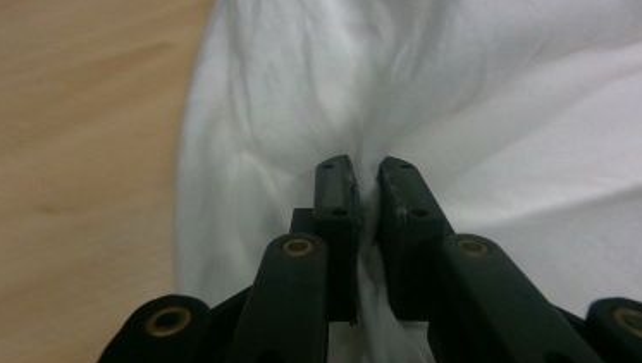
Input: Which is more close to camera, the point at (2, 289) or the point at (145, 50)?
Output: The point at (2, 289)
Input: Which is closer to the camera if you compare the point at (93, 341) and the point at (66, 148)?
Output: The point at (93, 341)
Input: Is the point at (86, 245) in excess of 200mm from the lens? (yes/no)
Output: No
Input: Work out how far the point at (66, 148) is from the point at (145, 50).
Output: About 49mm
Input: Is distance camera to the point at (412, 296) smaller than 150mm? (yes/no)
Output: Yes
Input: The point at (386, 160) — depth?
Output: About 111mm
